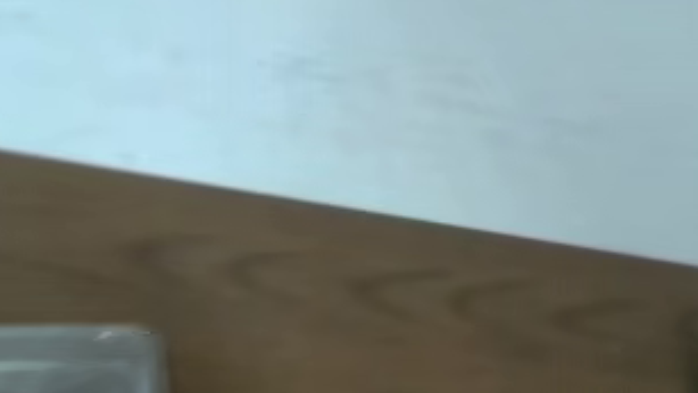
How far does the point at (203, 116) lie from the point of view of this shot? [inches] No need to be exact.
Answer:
About 26 in
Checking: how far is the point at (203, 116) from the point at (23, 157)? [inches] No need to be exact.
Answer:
About 7 in
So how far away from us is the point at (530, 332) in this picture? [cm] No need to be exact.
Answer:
About 67 cm
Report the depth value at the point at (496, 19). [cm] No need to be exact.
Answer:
About 61 cm
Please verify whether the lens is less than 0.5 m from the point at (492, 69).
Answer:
No
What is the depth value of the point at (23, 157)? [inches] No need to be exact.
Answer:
About 27 in
